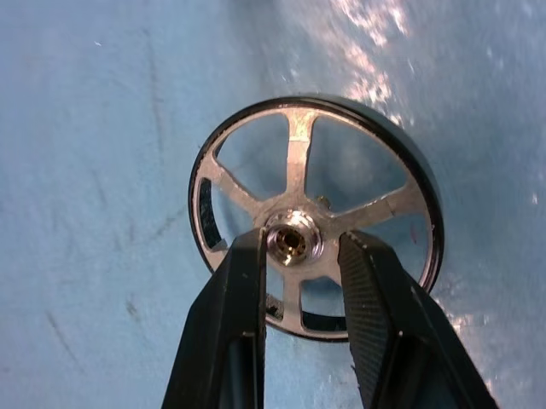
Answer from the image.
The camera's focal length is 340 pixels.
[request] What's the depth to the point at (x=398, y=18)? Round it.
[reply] The point at (x=398, y=18) sits about 12 centimetres away.
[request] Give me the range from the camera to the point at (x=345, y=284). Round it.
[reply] Close to 9 centimetres.
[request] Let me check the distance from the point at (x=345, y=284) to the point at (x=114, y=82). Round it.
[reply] roughly 15 centimetres
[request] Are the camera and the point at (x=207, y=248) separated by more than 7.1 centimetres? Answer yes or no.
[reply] yes
